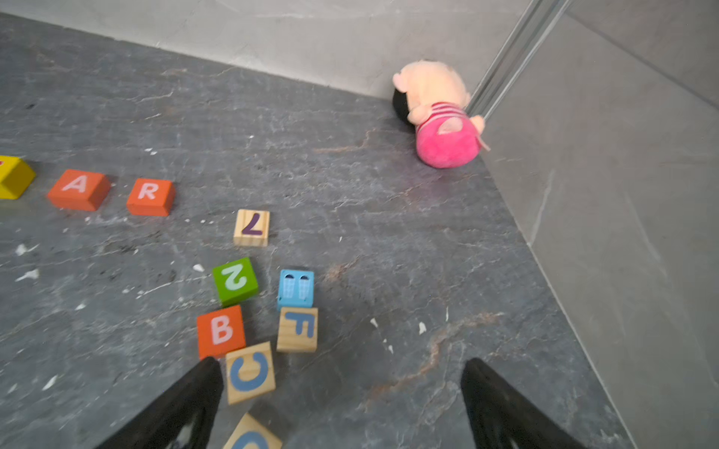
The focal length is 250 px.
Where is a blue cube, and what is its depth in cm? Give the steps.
Location: (296, 295)
Edges: (279, 289), (313, 291)
Apparent size = sqrt((313 - 279)^2 + (291 - 289)^2) = 34 px
True size: about 2.8 cm
Distance from the camera = focal length * true size / apparent size = 250 * 2.8 / 34 = 20.6 cm
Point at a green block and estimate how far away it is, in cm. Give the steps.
Location: (236, 281)
Edges: (229, 263), (242, 300)
Apparent size = sqrt((242 - 229)^2 + (300 - 263)^2) = 39 px
True size: about 3.1 cm
Distance from the camera = focal length * true size / apparent size = 250 * 3.1 / 39 = 19.9 cm
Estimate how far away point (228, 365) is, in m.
0.174
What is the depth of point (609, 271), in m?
0.298
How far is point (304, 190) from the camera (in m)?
0.296
